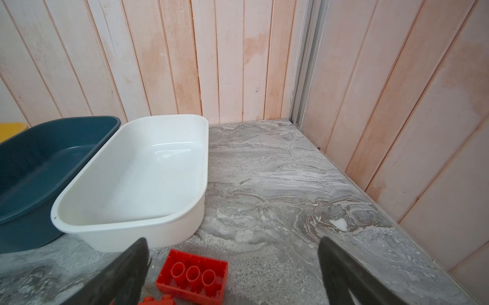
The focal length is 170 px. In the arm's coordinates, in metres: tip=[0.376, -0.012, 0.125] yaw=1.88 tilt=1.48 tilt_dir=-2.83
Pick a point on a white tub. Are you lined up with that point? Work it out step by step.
White tub: pixel (135, 194)
Spot straight below the gripper: below the picture
Error right in the picture ~ -0.167 m
Error up in the picture ~ 0.147 m
Picture right, in the arm's axes = (cos(yaw), sin(yaw)) = (cos(1.88), sin(1.88)) = (-0.304, 0.953)
Picture up, in the arm's axes = (-sin(yaw), cos(yaw)) = (-0.953, -0.304)
Move = error right * picture right + error up * picture up = -0.167 * (-0.304, 0.953) + 0.147 * (-0.953, -0.304) = (-0.089, -0.204) m
Target = tip + move = (0.376, -0.012) + (-0.089, -0.204) = (0.287, -0.216) m
Length of the move = sqrt((-0.089)**2 + (-0.204)**2) = 0.223 m
Lined up (within 0.02 m)? 0.223 >= 0.02, so no
